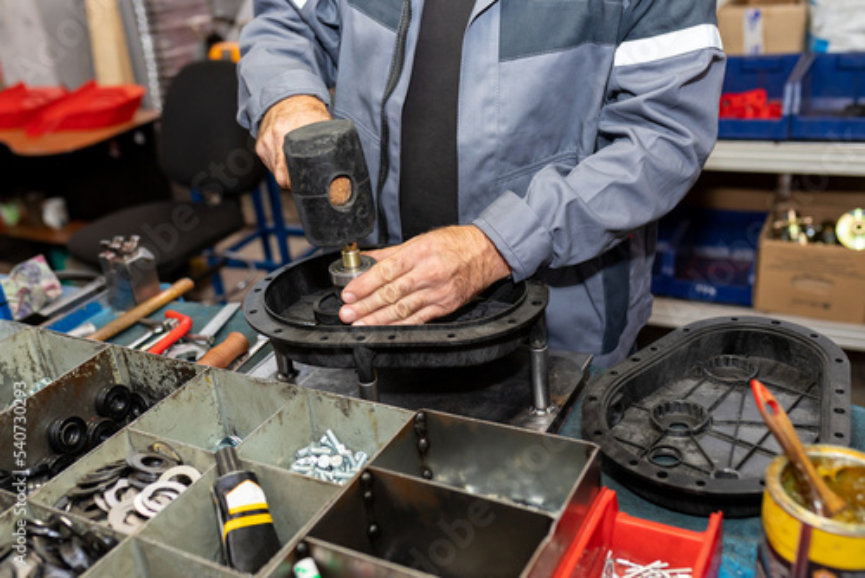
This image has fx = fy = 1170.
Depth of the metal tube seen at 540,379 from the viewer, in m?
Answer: Close to 1.503 metres.
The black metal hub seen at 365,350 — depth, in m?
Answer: Approximately 1.430 metres.
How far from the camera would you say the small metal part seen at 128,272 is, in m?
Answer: Around 1.915 metres.
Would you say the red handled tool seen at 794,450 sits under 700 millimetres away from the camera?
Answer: No.
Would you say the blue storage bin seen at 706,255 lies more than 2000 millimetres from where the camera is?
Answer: Yes.
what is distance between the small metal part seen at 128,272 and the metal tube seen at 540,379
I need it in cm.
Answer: 77.1 centimetres
